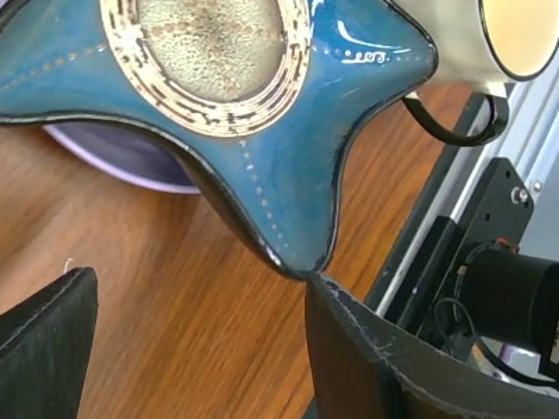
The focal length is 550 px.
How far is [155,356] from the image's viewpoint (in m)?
0.262

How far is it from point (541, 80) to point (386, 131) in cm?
20.2

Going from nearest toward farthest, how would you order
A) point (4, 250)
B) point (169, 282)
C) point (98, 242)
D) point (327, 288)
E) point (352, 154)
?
point (327, 288) < point (4, 250) < point (98, 242) < point (169, 282) < point (352, 154)

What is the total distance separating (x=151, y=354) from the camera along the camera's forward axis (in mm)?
261

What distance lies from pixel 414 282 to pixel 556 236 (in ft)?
0.680

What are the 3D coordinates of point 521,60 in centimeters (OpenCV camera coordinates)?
(12.2, -7.6, 28.4)

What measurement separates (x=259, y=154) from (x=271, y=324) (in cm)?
11.2

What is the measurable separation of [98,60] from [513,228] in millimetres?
365

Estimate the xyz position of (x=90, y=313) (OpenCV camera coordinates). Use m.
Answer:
(-0.049, 0.027, 0.137)

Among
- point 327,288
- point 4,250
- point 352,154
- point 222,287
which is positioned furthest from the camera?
point 352,154

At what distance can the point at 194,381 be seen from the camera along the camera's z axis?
27.9 cm

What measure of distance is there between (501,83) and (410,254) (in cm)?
14.3

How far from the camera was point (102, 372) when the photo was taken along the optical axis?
24.5 cm

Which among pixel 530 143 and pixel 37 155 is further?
pixel 530 143

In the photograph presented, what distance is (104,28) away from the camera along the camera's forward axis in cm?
20.1

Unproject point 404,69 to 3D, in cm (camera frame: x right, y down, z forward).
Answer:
(6.0, -6.8, 26.9)

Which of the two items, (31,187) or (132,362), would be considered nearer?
(31,187)

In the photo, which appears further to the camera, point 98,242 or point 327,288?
point 98,242

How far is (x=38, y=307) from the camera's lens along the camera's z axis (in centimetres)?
10.7

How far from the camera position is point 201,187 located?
205mm

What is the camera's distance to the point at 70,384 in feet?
0.391

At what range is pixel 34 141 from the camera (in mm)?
212
